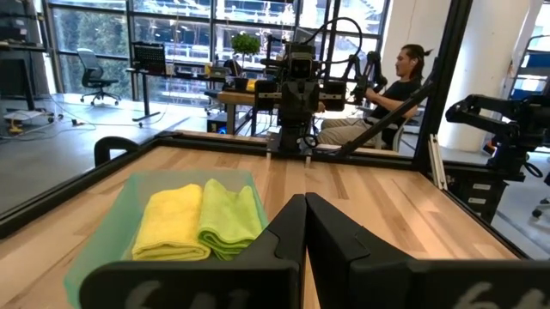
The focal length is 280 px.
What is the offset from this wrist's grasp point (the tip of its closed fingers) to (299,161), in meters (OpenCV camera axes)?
(0.048, -0.008, 0.636)

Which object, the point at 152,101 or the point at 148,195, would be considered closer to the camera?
the point at 148,195

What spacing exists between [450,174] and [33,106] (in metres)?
4.93

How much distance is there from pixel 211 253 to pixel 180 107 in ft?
15.29

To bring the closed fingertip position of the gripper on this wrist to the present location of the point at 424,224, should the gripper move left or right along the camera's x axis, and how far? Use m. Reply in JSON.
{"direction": "right", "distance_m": 0.249}

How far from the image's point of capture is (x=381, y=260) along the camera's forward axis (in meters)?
0.06

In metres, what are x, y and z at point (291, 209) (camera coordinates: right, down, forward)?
(0.004, 0.017, 0.088)

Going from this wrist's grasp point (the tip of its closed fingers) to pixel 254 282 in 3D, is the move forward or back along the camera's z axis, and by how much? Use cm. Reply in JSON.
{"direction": "back", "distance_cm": 7.4}

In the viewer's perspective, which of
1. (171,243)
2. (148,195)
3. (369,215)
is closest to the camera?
(171,243)

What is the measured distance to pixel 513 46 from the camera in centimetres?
344.3

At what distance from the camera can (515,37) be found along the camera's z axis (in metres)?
3.41

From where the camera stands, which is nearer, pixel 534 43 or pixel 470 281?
pixel 470 281

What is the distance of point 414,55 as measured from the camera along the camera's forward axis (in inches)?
77.76

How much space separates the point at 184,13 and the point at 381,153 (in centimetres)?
434.1

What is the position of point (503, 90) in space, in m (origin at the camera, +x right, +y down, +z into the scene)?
(2.959, -0.883, 3.612)

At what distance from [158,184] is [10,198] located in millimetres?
2393

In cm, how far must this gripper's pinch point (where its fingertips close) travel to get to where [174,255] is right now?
22.4

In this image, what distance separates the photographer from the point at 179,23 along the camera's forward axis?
4.22 meters

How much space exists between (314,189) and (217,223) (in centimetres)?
30.8

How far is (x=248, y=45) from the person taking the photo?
2.55 metres

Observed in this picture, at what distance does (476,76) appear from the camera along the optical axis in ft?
12.23

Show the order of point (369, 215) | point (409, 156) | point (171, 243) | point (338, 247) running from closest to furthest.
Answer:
point (338, 247) → point (171, 243) → point (369, 215) → point (409, 156)

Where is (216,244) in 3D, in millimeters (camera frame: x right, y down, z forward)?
(-65, 93, 298)

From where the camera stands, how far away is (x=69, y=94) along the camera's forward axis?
15.346 ft

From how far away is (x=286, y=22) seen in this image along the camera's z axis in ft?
13.45

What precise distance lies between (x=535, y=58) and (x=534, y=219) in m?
2.29

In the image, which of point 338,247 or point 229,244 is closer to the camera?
point 338,247
